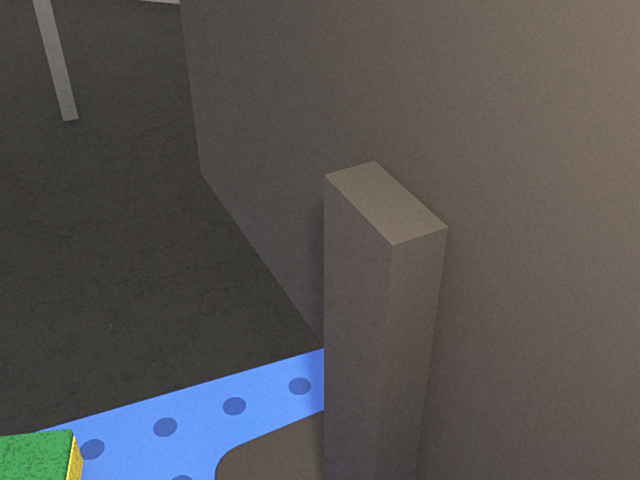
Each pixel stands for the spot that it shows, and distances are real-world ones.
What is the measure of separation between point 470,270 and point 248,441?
11.91 inches

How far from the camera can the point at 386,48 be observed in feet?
0.894

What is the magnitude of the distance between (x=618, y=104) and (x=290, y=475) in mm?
381

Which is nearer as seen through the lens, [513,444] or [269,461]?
[513,444]

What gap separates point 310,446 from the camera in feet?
1.663

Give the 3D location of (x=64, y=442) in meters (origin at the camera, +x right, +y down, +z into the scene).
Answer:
(-0.175, 0.139, 0.477)

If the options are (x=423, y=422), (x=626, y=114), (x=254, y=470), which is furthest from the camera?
(x=254, y=470)

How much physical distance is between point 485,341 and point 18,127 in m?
2.331

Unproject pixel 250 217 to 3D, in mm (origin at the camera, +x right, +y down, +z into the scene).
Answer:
(-51, -16, 508)

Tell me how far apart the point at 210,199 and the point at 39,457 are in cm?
152.4

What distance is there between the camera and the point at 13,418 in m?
1.365

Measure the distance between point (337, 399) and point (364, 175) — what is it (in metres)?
0.131

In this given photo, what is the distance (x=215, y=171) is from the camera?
0.560 metres

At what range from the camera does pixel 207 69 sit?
1.635 ft

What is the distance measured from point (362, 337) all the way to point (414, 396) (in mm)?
41

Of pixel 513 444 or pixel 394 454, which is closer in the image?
pixel 513 444

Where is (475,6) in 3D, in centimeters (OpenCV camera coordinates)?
(4.9, -7.3, 21.8)

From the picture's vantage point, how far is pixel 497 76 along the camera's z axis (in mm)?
218

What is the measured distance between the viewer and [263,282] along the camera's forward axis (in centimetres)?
168.3

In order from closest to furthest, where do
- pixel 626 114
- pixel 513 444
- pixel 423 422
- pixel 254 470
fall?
1. pixel 626 114
2. pixel 513 444
3. pixel 423 422
4. pixel 254 470

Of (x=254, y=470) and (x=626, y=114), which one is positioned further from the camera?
(x=254, y=470)

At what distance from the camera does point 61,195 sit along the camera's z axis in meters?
1.983

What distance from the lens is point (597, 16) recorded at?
17.7 cm
